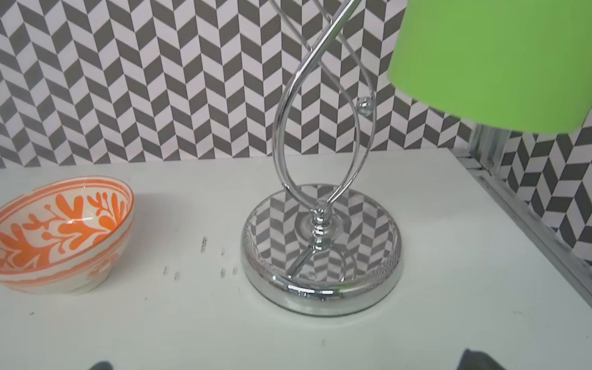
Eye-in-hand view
1. From where the camera stands, is the spot at pixel x=112, y=270 or the spot at pixel x=545, y=32 closer? Reply in plain English.
The spot at pixel x=545, y=32, by the look of it.
2. I want to know how far the spot at pixel x=0, y=74 is from the camera. Reply in plain English.
I'd estimate 38.7 centimetres.
3. From the camera, how far is the spot at pixel x=267, y=132? Reply in plain English.
45.6 centimetres, roughly.
4. Is distance camera to the spot at pixel x=396, y=205 smaller than 22 centimetres? Yes or no?
no
5. How far does the spot at pixel x=26, y=341 lie from the point of view of this shot? Reply in plain English.
Close to 22.7 centimetres.
6. Length of the straight line joining the spot at pixel x=396, y=205 and the spot at pixel x=0, y=74? Reply in plain English.
That's roughly 49.1 centimetres.
